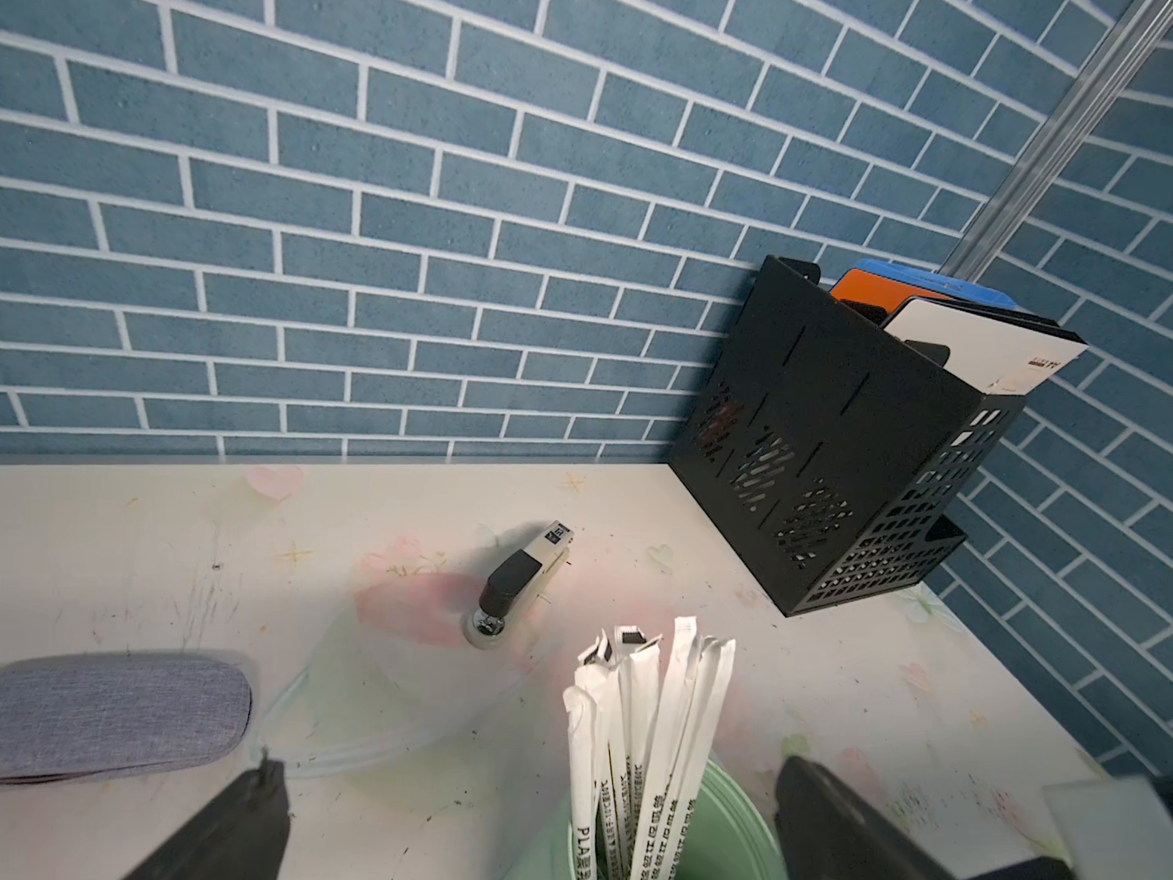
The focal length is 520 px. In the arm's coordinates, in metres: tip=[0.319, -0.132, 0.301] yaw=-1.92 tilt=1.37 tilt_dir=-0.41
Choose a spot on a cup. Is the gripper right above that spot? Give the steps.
Cup: pixel (745, 835)
Where the gripper would land: below the image
Gap right in the image ~ 0.138 m
Gap up in the image ~ 0.045 m
Image right, in the arm's axes = (cos(yaw), sin(yaw)) = (cos(-1.92), sin(-1.92)) = (-0.342, -0.940)
Image up, in the arm's axes = (-sin(yaw), cos(yaw)) = (0.940, -0.342)
Move = gap right * image right + gap up * image up = 0.138 * (-0.342, -0.940) + 0.045 * (0.940, -0.342) = (-0.005, -0.145) m
Goal = tip + move = (0.319, -0.132) + (-0.005, -0.145) = (0.314, -0.277) m
Distance to move = sqrt((-0.005)**2 + (-0.145)**2) = 0.145 m
Lined up (within 0.02 m)? 0.145 >= 0.02, so no
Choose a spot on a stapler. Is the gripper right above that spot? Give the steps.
Stapler: pixel (518, 580)
Where the gripper would land: below the image
Gap right in the image ~ 0.056 m
Gap up in the image ~ 0.244 m
Image right, in the arm's axes = (cos(yaw), sin(yaw)) = (cos(-1.92), sin(-1.92)) = (-0.342, -0.940)
Image up, in the arm's axes = (-sin(yaw), cos(yaw)) = (0.940, -0.342)
Move = gap right * image right + gap up * image up = 0.056 * (-0.342, -0.940) + 0.244 * (0.940, -0.342) = (0.210, -0.136) m
Goal = tip + move = (0.319, -0.132) + (0.210, -0.136) = (0.529, -0.268) m
Distance to move = sqrt(0.210**2 + (-0.136)**2) = 0.250 m
Lined up (within 0.02 m)? 0.250 >= 0.02, so no
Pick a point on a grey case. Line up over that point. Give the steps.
Grey case: pixel (83, 720)
Where the gripper would land: below the image
Gap right in the image ~ -0.199 m
Gap up in the image ~ 0.113 m
Image right, in the arm's axes = (cos(yaw), sin(yaw)) = (cos(-1.92), sin(-1.92)) = (-0.342, -0.940)
Image up, in the arm's axes = (-sin(yaw), cos(yaw)) = (0.940, -0.342)
Move = gap right * image right + gap up * image up = -0.199 * (-0.342, -0.940) + 0.113 * (0.940, -0.342) = (0.174, 0.148) m
Goal = tip + move = (0.319, -0.132) + (0.174, 0.148) = (0.493, 0.016) m
Distance to move = sqrt(0.174**2 + 0.148**2) = 0.228 m
Lined up before moving (within 0.02 m)? 0.228 >= 0.02, so no
